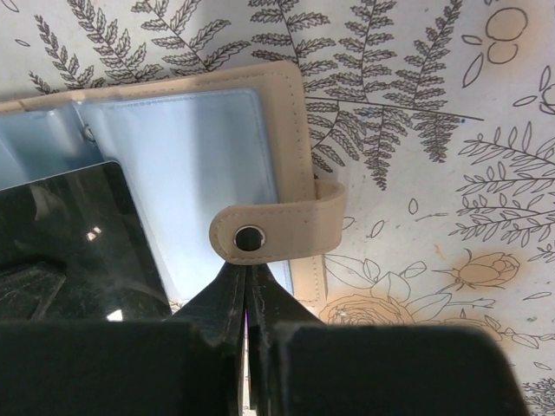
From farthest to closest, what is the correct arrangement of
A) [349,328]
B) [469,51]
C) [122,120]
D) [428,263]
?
1. [428,263]
2. [122,120]
3. [469,51]
4. [349,328]

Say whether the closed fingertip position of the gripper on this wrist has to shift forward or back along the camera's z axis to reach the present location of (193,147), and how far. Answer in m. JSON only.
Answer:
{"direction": "back", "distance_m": 0.025}

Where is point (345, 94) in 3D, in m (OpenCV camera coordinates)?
(0.020, -0.033, 0.113)

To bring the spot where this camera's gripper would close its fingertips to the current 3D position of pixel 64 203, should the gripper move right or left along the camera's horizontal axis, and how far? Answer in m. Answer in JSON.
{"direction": "left", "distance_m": 0.066}

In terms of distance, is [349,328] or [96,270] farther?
[96,270]

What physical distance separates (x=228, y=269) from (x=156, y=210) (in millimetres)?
45

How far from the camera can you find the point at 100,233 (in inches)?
5.59

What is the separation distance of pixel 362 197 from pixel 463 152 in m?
0.03

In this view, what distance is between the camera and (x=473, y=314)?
155 millimetres

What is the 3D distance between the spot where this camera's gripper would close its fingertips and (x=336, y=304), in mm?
47

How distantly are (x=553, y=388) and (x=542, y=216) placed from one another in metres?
0.10

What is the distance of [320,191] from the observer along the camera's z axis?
0.428ft

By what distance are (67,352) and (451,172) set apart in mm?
118

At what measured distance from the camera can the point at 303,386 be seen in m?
0.03

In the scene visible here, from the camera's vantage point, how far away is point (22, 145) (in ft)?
0.43

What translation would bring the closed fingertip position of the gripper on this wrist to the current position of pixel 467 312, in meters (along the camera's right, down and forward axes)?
(0.088, 0.022, 0.006)

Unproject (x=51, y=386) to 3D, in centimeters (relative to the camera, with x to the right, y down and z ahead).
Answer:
(-1.8, 1.4, 2.9)

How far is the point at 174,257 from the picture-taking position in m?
0.16

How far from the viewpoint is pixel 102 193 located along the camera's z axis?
0.14 meters

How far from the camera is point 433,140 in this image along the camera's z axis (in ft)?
0.38

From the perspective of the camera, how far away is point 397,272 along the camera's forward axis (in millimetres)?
149

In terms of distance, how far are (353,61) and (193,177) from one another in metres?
0.06

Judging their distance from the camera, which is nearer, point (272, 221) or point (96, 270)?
point (272, 221)

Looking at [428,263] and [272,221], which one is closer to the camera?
[272,221]

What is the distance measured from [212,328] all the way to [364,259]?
0.09 metres

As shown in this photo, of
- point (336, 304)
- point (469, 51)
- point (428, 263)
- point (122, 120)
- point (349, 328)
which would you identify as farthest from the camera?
point (336, 304)

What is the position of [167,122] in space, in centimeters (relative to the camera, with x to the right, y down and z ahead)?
(-3.6, -2.8, 12.0)
